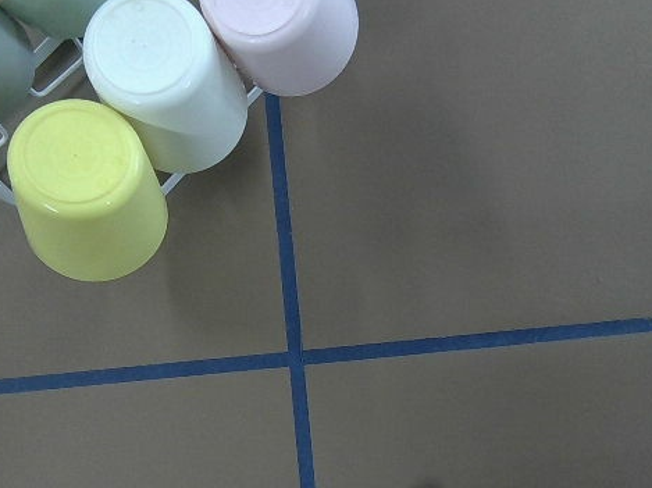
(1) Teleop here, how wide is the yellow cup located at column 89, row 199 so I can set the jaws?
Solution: I'd put it at 62 mm.
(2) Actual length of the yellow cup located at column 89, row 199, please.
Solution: I'd guess 93 mm.
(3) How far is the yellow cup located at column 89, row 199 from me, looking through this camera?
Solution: 281 mm.
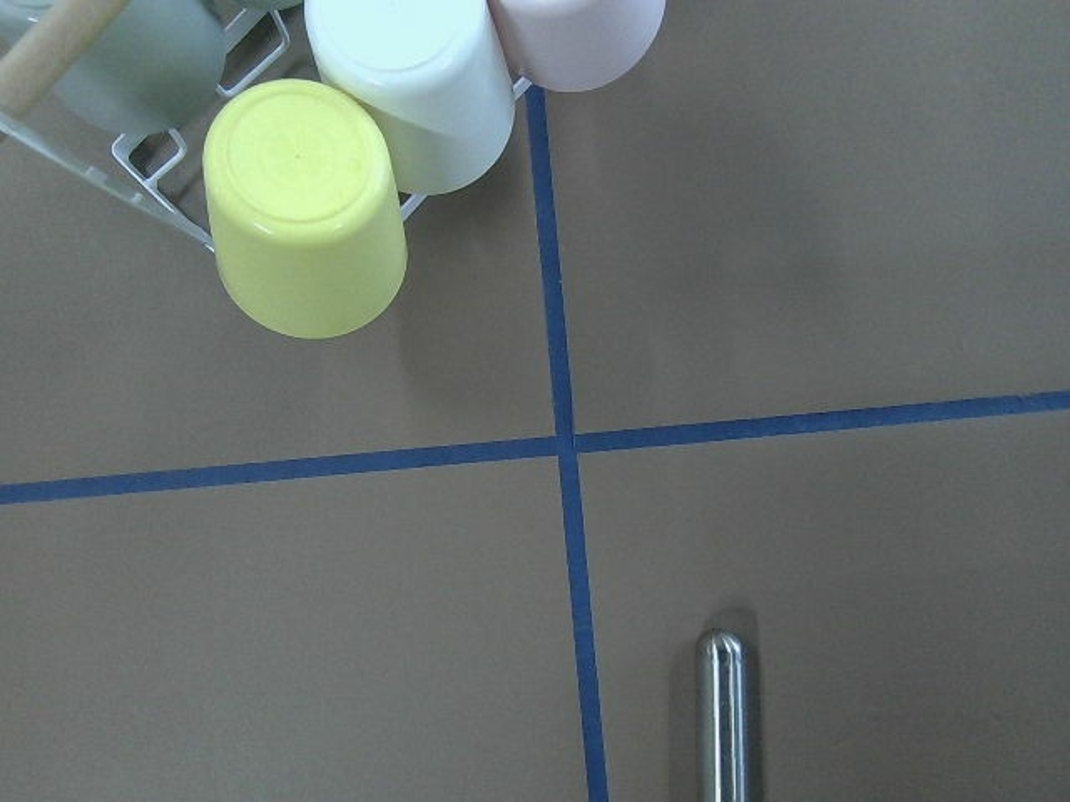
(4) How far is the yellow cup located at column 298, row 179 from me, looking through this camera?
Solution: 244 mm.
